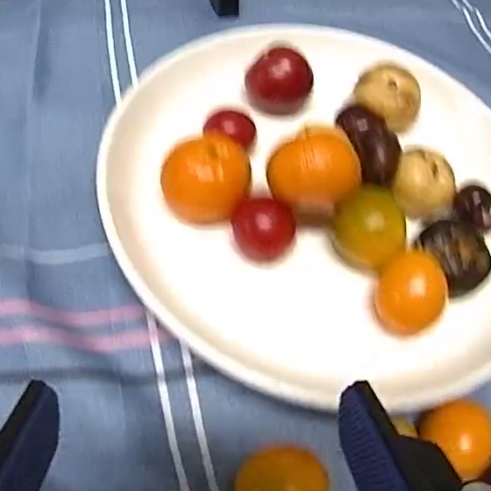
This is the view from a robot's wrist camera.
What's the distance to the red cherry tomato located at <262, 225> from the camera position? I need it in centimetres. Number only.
25

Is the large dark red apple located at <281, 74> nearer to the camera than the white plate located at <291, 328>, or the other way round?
white plate

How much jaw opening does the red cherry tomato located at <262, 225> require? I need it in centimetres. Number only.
3

